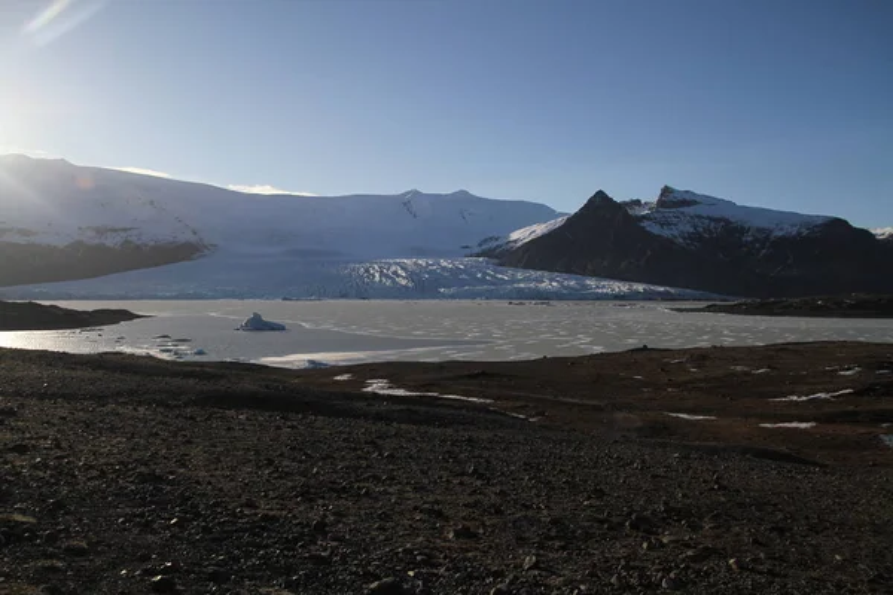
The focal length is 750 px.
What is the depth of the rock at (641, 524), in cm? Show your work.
Endpoints: (625, 521), (654, 525)
Real size: about 31.8 cm
Size in the image = sqrt((654 - 625)^2 + (525 - 521)^2) = 29 px
Distance = focal length * real size / size in the image = 750 * 31.8 / 29 = 822.4 cm
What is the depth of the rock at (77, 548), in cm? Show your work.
Endpoints: (62, 547), (88, 549)
Real size: about 20.4 cm
Size in the image = sqrt((88 - 62)^2 + (549 - 547)^2) = 26 px
Distance = focal length * real size / size in the image = 750 * 20.4 / 26 = 588.5 cm
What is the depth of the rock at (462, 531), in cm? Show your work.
Endpoints: (447, 533), (477, 533)
Real size: about 30.6 cm
Size in the image = 477 - 447 = 30 px
Distance = focal length * real size / size in the image = 750 * 30.6 / 30 = 765.0 cm
